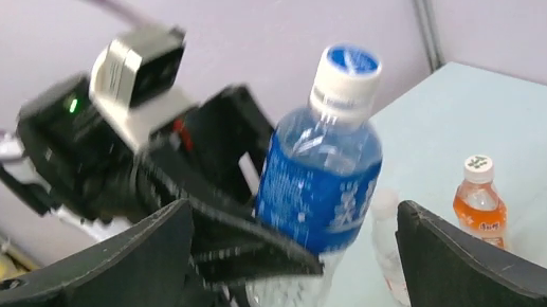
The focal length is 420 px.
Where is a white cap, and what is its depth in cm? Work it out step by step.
Position in the image: (349, 71)
Edge pixels: (337, 118), (355, 47)
Span in the image = sqrt((355 - 337)^2 + (118 - 47)^2) = 73 px
Real span ≈ 3.3 cm
Distance from the camera = focal length * real span / span in the image = 420 * 3.3 / 73 = 19.0 cm
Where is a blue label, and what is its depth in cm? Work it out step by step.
Position in the image: (318, 206)
Edge pixels: (260, 185), (365, 212)
Span in the image = sqrt((365 - 260)^2 + (212 - 185)^2) = 108 px
Real span ≈ 5.8 cm
Distance from the camera = focal length * real span / span in the image = 420 * 5.8 / 108 = 22.6 cm
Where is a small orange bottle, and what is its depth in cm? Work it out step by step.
Position in the image: (480, 211)
Edge pixels: (455, 212), (499, 199)
Span in the image = sqrt((499 - 455)^2 + (212 - 199)^2) = 46 px
Real span ≈ 5.0 cm
Distance from the camera = focal length * real span / span in the image = 420 * 5.0 / 46 = 45.7 cm
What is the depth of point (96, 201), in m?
0.298
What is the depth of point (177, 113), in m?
0.269
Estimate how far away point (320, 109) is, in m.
0.193
